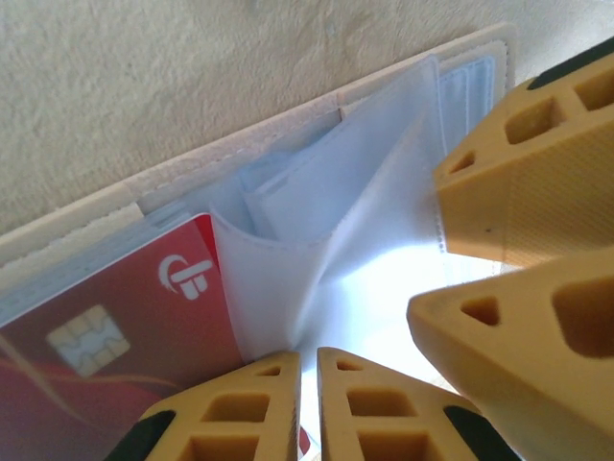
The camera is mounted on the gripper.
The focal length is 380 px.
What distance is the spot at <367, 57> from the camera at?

0.08 m

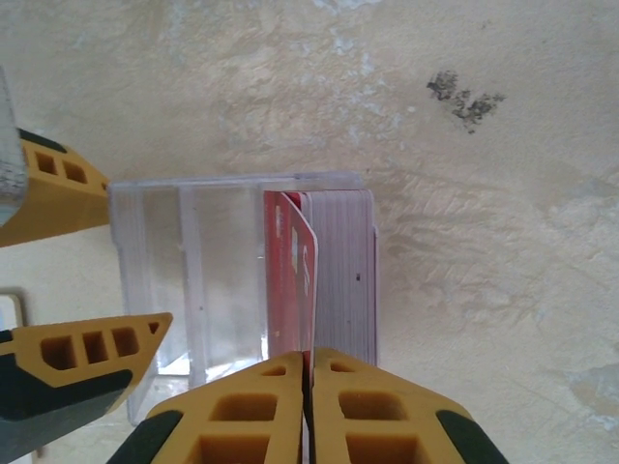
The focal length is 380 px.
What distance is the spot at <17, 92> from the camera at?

0.20 m

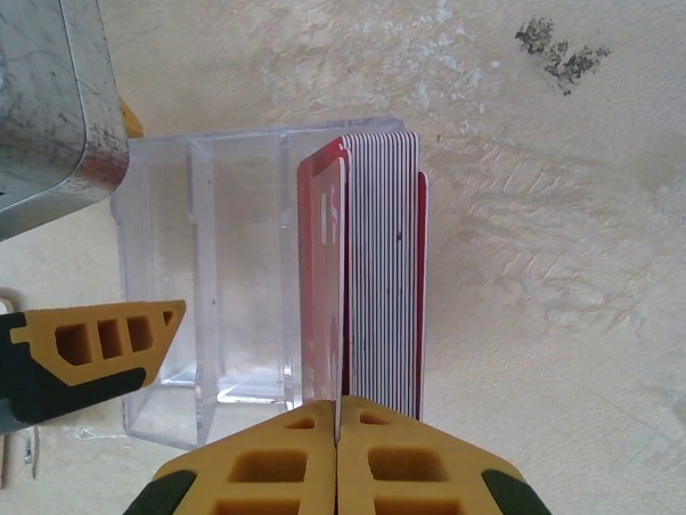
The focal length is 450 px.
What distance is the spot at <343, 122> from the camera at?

0.18 m

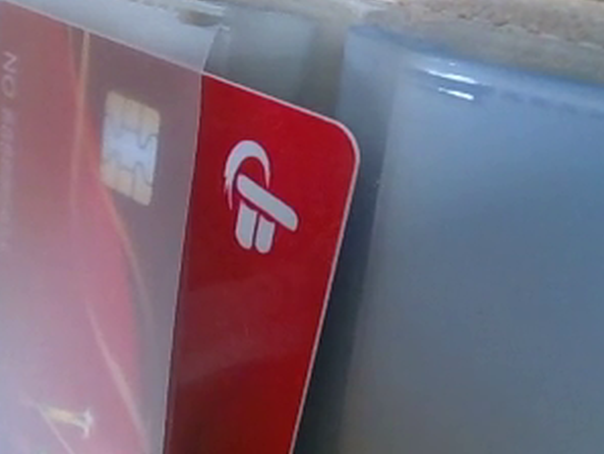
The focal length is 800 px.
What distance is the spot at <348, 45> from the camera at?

0.08 m

